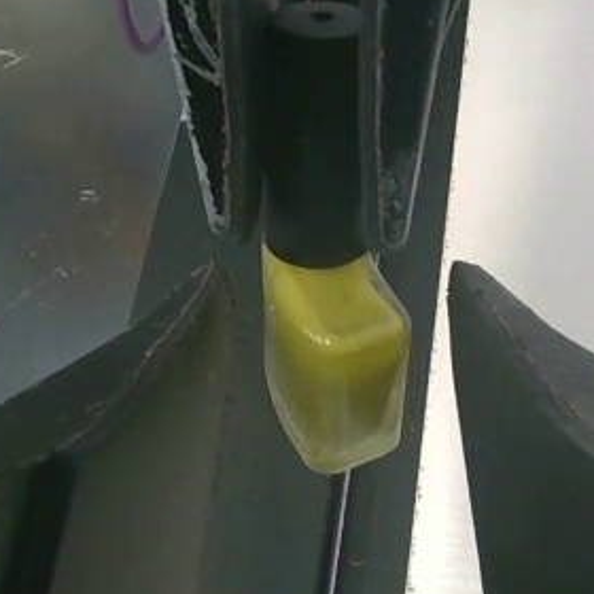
[request] If objects were handed over in order from the top of the image to the bottom, which of the yellow-green polish bottle at (336, 327) or the black cap at (312, 164) would be handed over first?
[reply] the black cap
[request] If the picture were mirrored top-to-bottom, would the black cap at (312, 164) then sit nearer the bottom edge than the yellow-green polish bottle at (336, 327)?
[reply] yes
